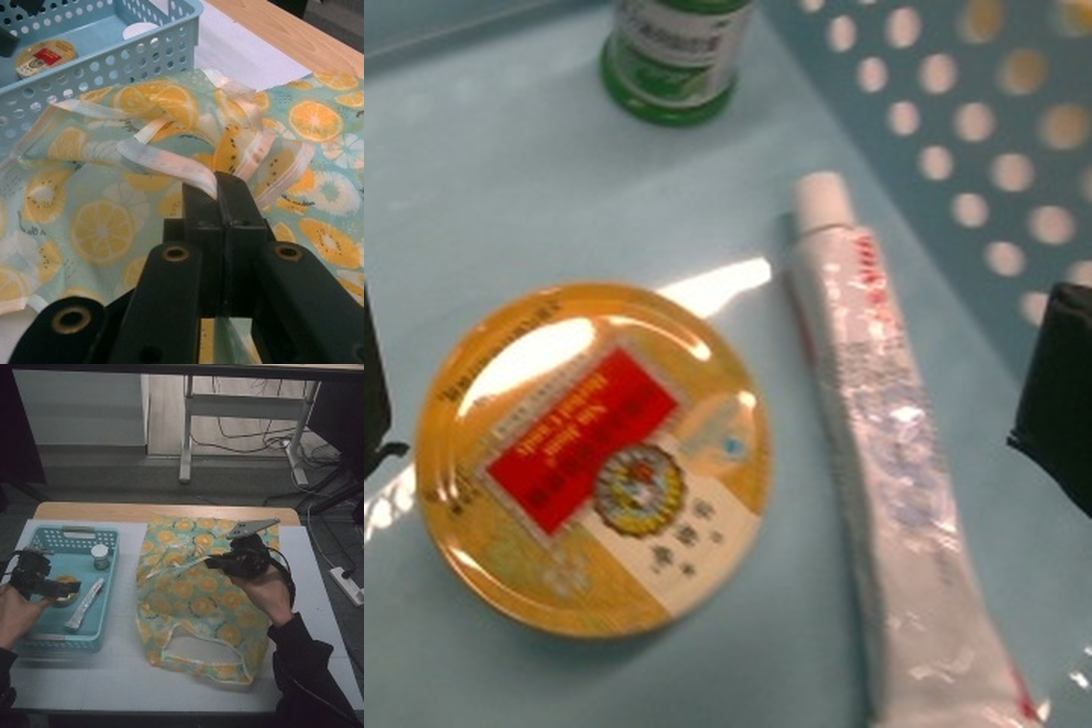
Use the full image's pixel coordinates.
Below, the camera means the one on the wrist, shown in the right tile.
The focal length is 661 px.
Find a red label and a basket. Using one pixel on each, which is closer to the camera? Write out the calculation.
Red label: at (596, 456), depth ≈ 12.8 cm
Basket: at (395, 168), depth ≈ 17.0 cm
Comparison: 12.8 < 17.0
Closer: red label
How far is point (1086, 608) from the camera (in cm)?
15.6
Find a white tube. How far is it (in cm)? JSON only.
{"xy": [887, 486], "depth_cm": 14.1}
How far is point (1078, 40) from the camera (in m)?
0.13
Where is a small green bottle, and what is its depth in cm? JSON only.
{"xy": [677, 52], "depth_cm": 16.1}
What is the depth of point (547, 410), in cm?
12.9
